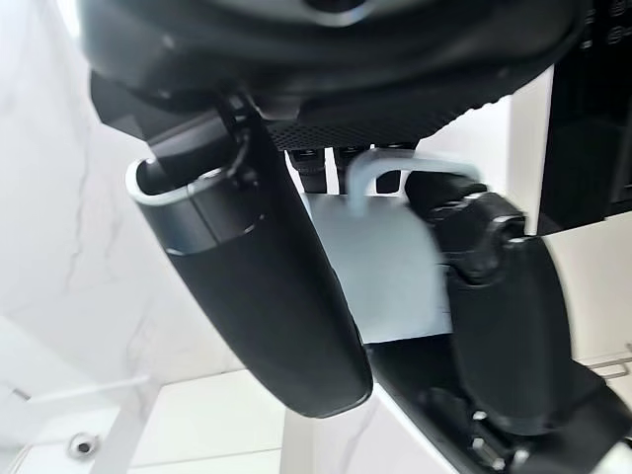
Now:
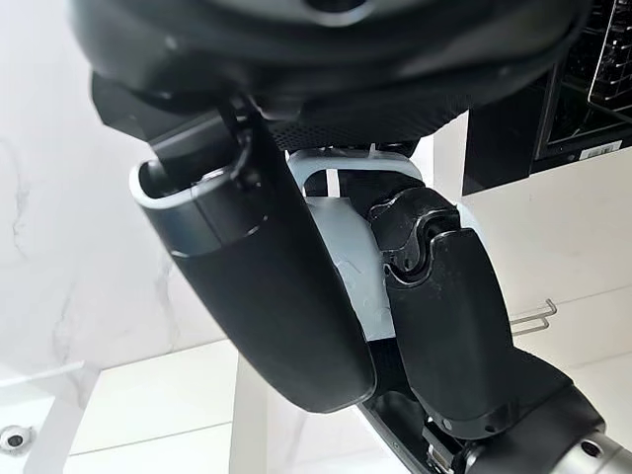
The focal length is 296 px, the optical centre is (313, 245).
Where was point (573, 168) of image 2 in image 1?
out of view
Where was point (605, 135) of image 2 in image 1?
out of view
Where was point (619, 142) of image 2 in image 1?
out of view
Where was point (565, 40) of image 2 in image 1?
on the gripper
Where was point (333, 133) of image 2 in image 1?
on the gripper
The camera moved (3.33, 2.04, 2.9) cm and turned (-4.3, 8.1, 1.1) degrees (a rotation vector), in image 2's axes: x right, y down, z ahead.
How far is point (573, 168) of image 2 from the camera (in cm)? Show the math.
In image 1: out of view, so can't triangulate
Depth ≈ 39.7 cm
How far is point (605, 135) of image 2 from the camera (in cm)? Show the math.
In image 1: out of view, so can't triangulate
Depth ≈ 37.5 cm
